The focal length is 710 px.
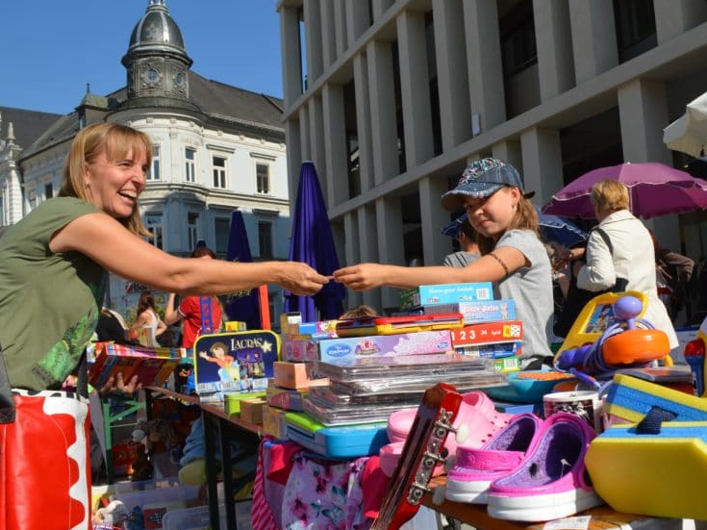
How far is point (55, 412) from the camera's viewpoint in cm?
215

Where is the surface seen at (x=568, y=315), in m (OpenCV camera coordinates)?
(1.66, 0.39, 5.35)

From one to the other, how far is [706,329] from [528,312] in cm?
137

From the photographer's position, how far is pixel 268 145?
137 ft

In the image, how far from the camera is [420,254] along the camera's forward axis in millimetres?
23329

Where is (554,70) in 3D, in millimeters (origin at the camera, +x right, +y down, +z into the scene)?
(3273, -3162, 11364)

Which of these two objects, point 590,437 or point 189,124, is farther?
point 189,124

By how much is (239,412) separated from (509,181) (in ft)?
4.97

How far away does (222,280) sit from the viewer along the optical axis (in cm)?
232

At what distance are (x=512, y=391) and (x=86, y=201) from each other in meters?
1.41

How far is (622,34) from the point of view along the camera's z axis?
11.9 metres

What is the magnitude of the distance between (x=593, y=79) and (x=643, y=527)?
10.3m

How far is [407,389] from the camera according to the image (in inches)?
74.1

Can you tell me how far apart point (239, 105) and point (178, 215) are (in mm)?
9628

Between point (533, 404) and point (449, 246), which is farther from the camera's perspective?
point (449, 246)

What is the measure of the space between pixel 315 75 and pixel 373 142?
15.8ft

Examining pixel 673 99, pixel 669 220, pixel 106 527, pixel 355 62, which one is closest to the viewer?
pixel 106 527

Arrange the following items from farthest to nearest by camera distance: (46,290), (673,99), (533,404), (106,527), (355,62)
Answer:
(355,62) > (673,99) > (106,527) > (46,290) > (533,404)

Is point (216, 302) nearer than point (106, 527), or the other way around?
point (106, 527)

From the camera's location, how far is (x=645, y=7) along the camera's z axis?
37.1 feet

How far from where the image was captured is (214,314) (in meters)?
6.09

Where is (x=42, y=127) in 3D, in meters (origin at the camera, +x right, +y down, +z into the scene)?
(-22.83, -10.13, 54.45)

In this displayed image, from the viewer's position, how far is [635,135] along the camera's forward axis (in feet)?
31.4
